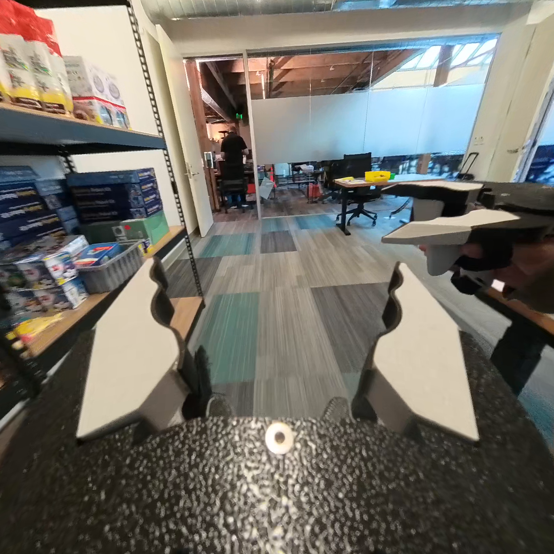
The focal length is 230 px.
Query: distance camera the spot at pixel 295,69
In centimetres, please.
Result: 375.5 centimetres, roughly.
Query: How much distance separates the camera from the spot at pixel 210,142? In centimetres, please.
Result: It's roughly 498.7 centimetres from the lens.
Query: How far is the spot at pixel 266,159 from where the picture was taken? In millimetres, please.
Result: Roughly 4077 millimetres from the viewpoint.
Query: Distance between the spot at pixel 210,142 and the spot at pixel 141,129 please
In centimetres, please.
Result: 303.8 centimetres or so.
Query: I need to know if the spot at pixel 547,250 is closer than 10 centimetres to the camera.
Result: no
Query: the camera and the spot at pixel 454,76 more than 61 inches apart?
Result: yes
